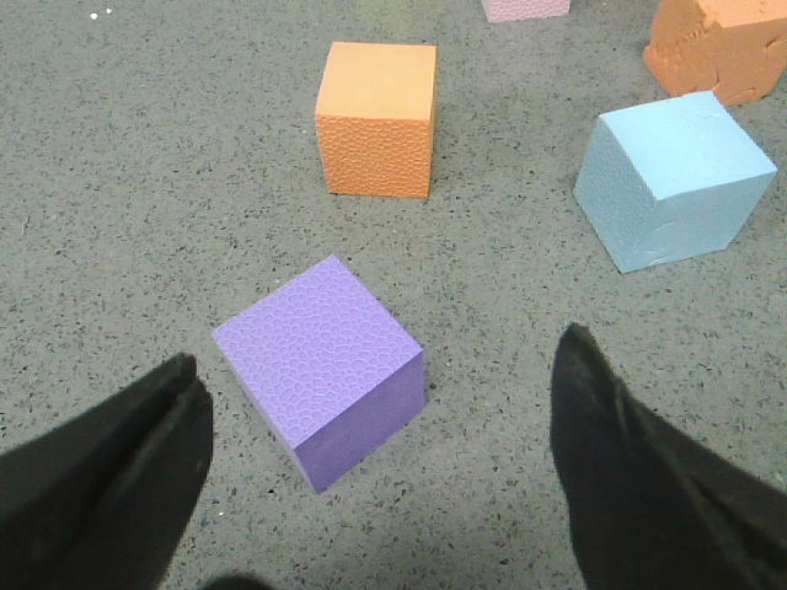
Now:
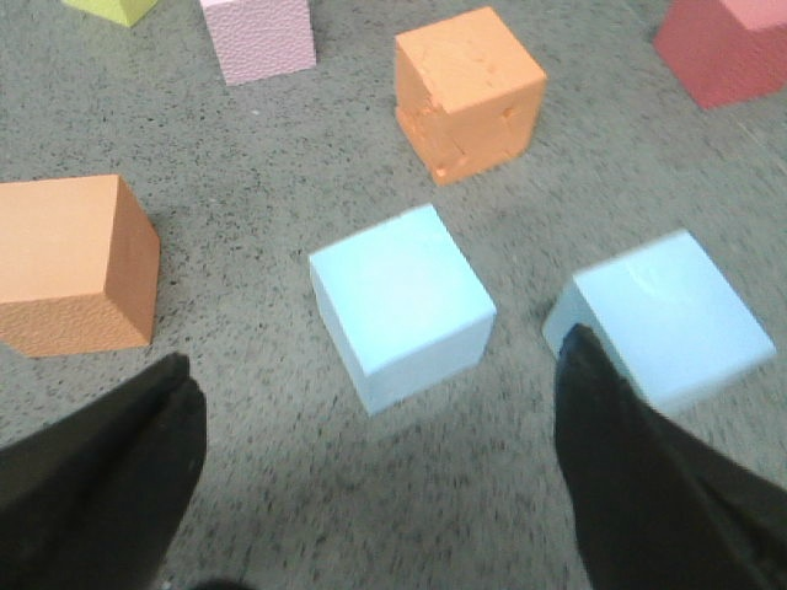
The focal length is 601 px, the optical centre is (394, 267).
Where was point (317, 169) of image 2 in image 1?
[569, 89]
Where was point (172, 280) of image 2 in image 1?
[444, 155]
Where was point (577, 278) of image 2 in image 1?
out of view
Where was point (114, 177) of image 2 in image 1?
[433, 48]
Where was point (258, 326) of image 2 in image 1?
[518, 196]
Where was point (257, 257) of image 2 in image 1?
[515, 147]
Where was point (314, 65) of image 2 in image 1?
[566, 13]
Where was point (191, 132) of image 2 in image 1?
[457, 52]
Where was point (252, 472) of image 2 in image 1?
[516, 298]
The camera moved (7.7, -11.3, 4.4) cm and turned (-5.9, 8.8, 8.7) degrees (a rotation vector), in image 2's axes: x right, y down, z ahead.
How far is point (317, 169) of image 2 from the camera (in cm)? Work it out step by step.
Same point in image 1: (569, 89)
Lens distortion: small
Corrected for the turn = (569, 89) rotated by (5.9, -8.8, -8.7) degrees = (444, 8)
Parallax in y = 8 - 169 = -161 px
Pixels from centre = 8 - 267 = -259 px
Depth = (focal length · move down - pixels from centre · move ahead) / parallax = (601 · (-11.3) - (-259) · 4.4) / (-161) = (-6791.3 - (-1139.6)) / (-161) = -5651.7 / (-161) = 35.1 cm
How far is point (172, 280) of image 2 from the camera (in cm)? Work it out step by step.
Same point in image 1: (444, 155)
Lens distortion: small
Corrected for the turn = (444, 155) rotated by (5.9, -8.8, -8.7) degrees = (329, 90)
Parallax in y = 90 - 280 = -190 px
Pixels from centre = 90 - 267 = -177 px
Depth = (focal length · move down - pixels from centre · move ahead) / parallax = (601 · (-11.3) - (-177) · 4.4) / (-190) = (-6791.3 - (-778.8)) / (-190) = -6012.5 / (-190) = 31.6 cm
